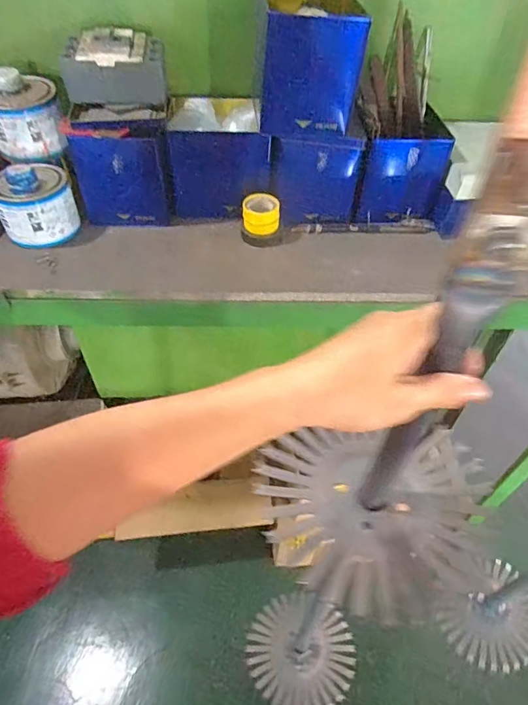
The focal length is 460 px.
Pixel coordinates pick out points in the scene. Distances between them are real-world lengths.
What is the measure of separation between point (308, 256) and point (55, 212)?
386 mm

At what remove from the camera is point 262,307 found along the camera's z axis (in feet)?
2.215

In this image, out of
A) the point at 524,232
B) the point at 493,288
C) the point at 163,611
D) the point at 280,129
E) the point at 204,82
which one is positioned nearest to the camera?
the point at 524,232

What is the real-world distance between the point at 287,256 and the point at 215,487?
2.477ft

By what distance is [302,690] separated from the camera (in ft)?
2.833

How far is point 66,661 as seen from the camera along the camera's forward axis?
119.7cm

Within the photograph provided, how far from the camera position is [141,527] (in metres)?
1.170

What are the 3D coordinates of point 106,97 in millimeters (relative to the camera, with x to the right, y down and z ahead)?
(-227, -368, 658)

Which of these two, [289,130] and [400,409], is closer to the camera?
[400,409]

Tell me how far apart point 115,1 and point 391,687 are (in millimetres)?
1595

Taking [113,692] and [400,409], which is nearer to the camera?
[400,409]

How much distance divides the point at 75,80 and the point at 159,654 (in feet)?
4.375

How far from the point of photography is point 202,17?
0.696 metres

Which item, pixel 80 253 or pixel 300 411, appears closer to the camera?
pixel 300 411

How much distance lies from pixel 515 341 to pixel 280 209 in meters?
1.763

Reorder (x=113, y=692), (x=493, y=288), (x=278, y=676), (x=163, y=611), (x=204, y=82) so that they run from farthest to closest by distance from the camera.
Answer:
(x=163, y=611) → (x=113, y=692) → (x=278, y=676) → (x=204, y=82) → (x=493, y=288)

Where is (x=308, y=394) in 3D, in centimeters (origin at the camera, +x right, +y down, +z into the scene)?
(2.4, 2.3, 25.0)

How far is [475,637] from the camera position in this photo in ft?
2.985

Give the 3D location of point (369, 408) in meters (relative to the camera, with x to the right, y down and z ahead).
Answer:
(0.058, 0.031, 0.250)

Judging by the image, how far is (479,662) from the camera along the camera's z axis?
2.923ft

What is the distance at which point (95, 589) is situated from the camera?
128.4 centimetres

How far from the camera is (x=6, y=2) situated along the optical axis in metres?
0.739

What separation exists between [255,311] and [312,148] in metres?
0.255
